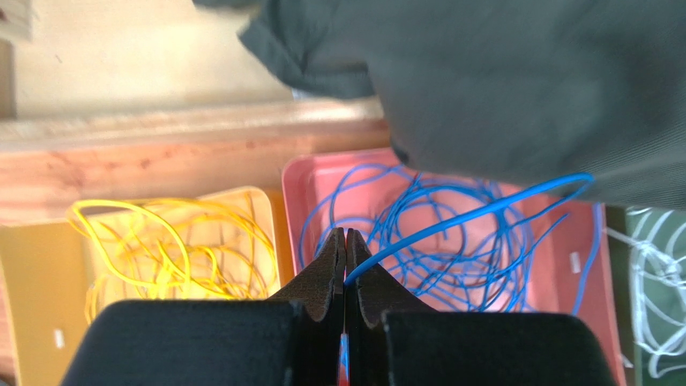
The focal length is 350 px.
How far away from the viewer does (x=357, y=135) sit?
0.924ft

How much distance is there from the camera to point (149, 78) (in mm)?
296

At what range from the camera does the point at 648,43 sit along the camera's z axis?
10.7cm

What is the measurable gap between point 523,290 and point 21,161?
0.448 meters

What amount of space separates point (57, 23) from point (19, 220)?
7.05 inches

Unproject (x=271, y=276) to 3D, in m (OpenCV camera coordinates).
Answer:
(-0.063, 0.067, 0.289)

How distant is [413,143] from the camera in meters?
0.169

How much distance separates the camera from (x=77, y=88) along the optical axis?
0.990 feet

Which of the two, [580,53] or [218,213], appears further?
[218,213]

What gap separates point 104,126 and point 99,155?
0.072 meters

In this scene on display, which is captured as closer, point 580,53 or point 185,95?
point 580,53

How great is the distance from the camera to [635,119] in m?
0.107

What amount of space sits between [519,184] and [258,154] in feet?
0.693

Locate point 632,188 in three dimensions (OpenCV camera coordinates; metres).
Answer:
(0.099, -0.003, 0.120)

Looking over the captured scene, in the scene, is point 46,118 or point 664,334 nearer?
point 664,334

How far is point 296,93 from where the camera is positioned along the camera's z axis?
245mm

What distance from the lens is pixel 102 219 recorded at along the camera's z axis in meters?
0.301
